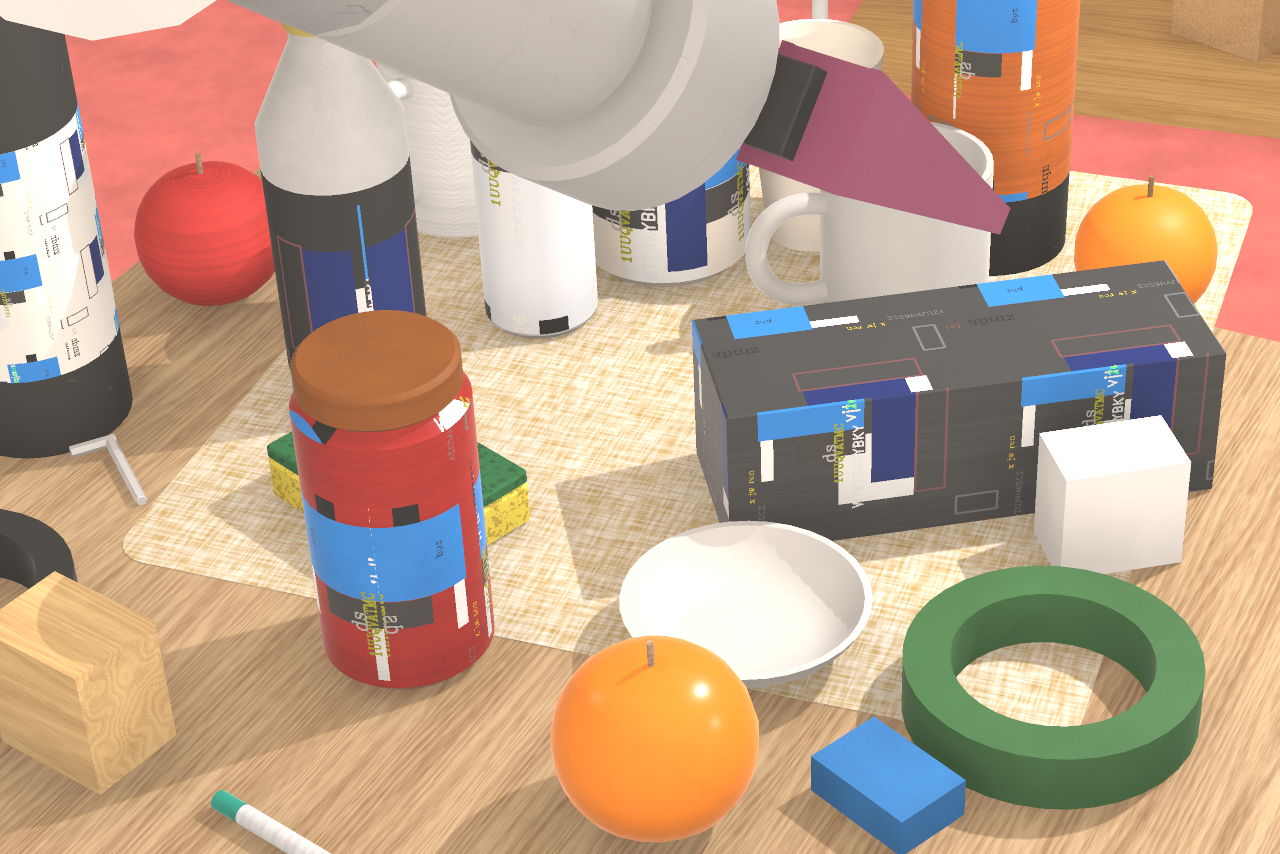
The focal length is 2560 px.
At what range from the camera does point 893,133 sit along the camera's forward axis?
0.578 m

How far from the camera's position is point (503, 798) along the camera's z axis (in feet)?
3.069

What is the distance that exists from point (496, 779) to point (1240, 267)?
1.617 m

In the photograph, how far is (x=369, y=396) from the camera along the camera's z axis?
2.980ft

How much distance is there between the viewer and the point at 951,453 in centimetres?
103.7

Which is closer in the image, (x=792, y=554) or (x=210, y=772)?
(x=210, y=772)

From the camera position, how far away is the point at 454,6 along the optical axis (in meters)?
0.498

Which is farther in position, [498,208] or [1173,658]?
[498,208]

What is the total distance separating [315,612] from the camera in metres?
1.029

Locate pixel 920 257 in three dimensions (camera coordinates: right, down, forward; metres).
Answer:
(0.124, -0.075, 1.131)

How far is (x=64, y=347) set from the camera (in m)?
1.101

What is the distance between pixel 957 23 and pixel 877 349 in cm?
18.8

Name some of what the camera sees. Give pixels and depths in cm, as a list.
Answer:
- block (81, 682): 91.7 cm

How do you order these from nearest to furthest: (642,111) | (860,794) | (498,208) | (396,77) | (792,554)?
(642,111), (860,794), (792,554), (498,208), (396,77)

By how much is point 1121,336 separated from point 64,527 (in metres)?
0.449

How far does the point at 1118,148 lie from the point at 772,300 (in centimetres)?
148.1

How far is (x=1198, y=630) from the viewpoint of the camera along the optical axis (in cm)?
99.7

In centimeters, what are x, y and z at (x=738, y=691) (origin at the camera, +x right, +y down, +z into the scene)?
(3.4, 9.2, 89.4)
